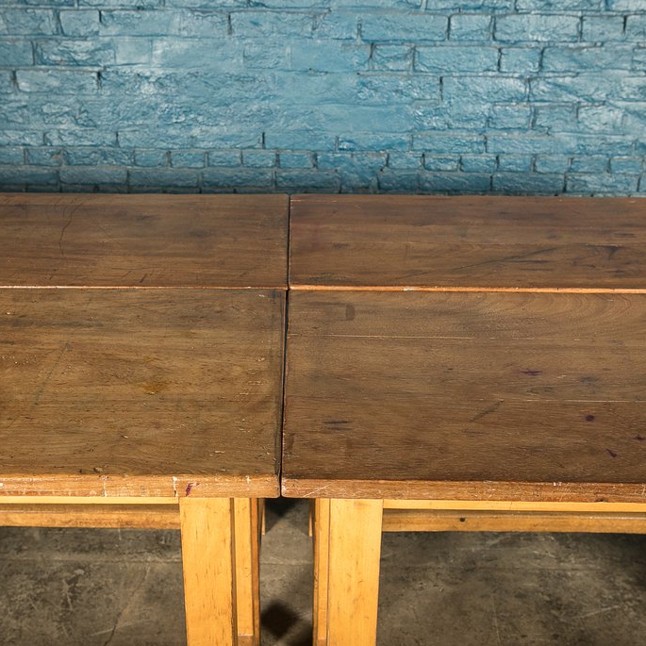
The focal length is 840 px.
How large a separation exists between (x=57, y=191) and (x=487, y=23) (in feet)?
5.26

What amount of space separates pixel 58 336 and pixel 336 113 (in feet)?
5.77

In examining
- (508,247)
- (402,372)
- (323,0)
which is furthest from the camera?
(323,0)

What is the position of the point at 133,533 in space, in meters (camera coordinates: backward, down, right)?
(-2.27, 0.57, -0.51)

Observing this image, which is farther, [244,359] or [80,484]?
[244,359]

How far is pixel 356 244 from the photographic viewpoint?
1.85m

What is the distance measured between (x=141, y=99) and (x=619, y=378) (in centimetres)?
208

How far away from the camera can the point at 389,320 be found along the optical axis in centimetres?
146

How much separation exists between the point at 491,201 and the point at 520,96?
2.84ft

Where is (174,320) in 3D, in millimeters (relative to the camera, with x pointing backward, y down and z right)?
(-1439, -5, -255)

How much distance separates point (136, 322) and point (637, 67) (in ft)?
7.09

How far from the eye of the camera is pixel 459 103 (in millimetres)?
2886

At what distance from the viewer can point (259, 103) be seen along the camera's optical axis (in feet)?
9.40

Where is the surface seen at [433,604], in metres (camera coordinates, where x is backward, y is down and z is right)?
(-2.04, 0.67, 0.26)

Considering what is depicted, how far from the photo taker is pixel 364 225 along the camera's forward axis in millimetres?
1982

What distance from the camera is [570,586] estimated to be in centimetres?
211

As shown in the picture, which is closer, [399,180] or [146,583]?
[146,583]

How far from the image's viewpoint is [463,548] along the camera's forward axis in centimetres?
226

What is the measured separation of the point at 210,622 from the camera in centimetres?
125

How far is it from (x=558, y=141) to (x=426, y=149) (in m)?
0.46

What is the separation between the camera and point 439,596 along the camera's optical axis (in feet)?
6.78

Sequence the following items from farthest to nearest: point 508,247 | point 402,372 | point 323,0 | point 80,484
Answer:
point 323,0 > point 508,247 > point 402,372 > point 80,484

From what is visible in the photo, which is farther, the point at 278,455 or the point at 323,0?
the point at 323,0
